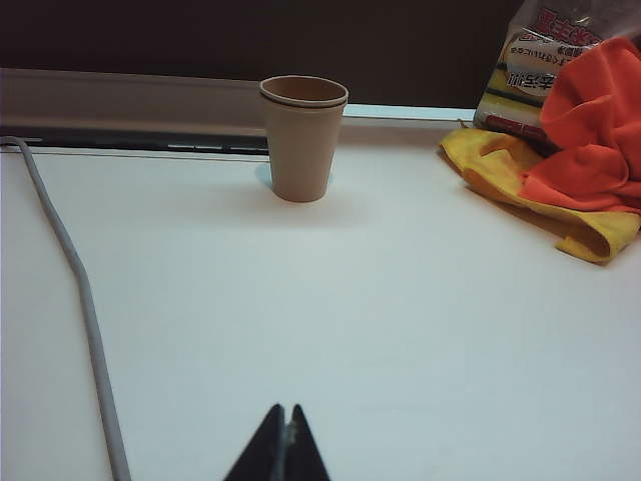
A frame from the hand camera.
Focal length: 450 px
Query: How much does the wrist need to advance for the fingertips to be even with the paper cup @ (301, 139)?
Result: 314 mm
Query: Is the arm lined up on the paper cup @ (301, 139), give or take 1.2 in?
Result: no
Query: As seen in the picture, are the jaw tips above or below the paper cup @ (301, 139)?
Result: below
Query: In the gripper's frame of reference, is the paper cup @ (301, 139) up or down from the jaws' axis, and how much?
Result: 50 mm down
